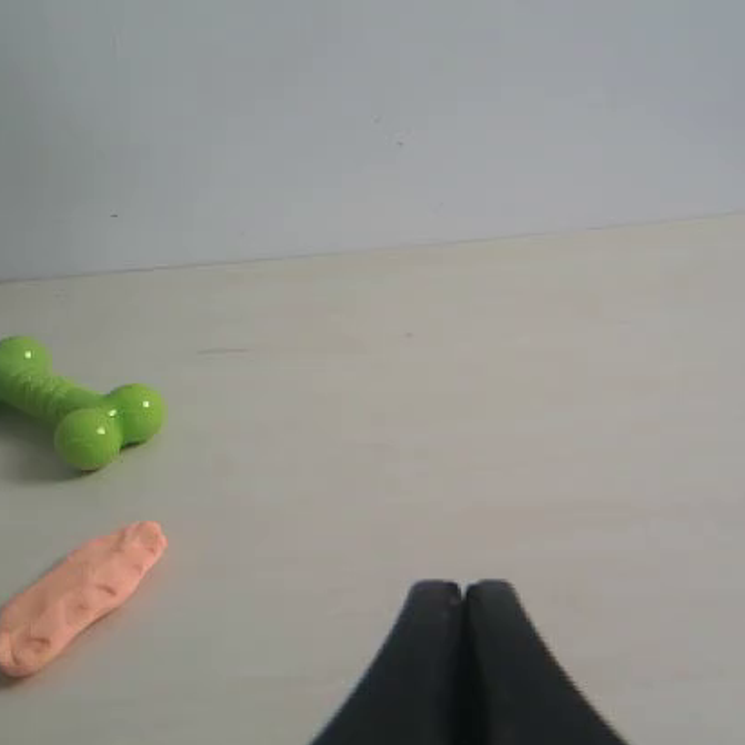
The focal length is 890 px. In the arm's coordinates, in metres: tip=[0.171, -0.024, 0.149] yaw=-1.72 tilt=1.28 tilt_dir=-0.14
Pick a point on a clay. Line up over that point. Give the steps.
Clay: pixel (75, 599)
Going straight down, the gripper lands: below the picture
Offset right in the picture ≈ -0.157 m
Offset up in the picture ≈ 0.169 m
Picture right, in the arm's axes = (cos(yaw), sin(yaw)) = (cos(-1.72), sin(-1.72)) = (-0.149, -0.989)
Picture up, in the arm's axes = (-sin(yaw), cos(yaw)) = (0.989, -0.149)
Move = offset right × picture right + offset up × picture up = -0.157 × (-0.149, -0.989) + 0.169 × (0.989, -0.149) = (0.191, 0.130) m
Target = tip + move = (0.171, -0.024) + (0.191, 0.130) = (0.362, 0.106) m
Distance to move = √(0.191² + 0.130²) = 0.231 m
Lined up before moving (within 0.02 m)? 0.231 ≥ 0.02, so no
